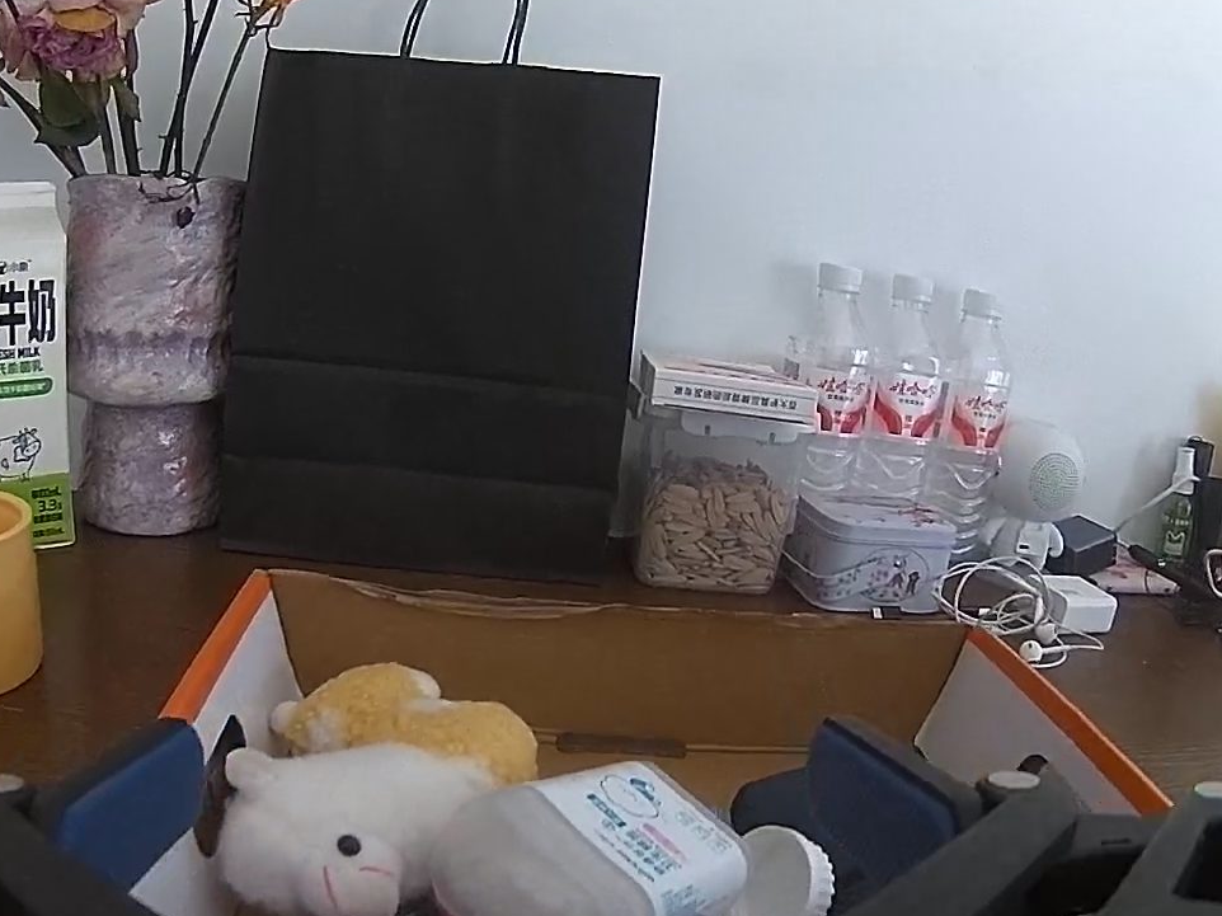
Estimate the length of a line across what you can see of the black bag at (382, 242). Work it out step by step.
Actual size ≈ 24.7 cm
Endpoints: (243, 228), (637, 269)
Size in the image = √((637 - 243)² + (269 - 228)²) = 396 px
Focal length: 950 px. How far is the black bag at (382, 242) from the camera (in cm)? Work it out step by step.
Distance = focal length · actual size / size in the image = 950 · 24.7 / 396 = 59.3 cm
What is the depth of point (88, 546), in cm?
58.3
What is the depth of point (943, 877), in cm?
7.4
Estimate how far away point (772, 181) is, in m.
0.66
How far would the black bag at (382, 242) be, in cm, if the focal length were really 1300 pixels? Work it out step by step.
Distance = focal length · actual size / size in the image = 1300 · 24.7 / 396 = 81.1 cm
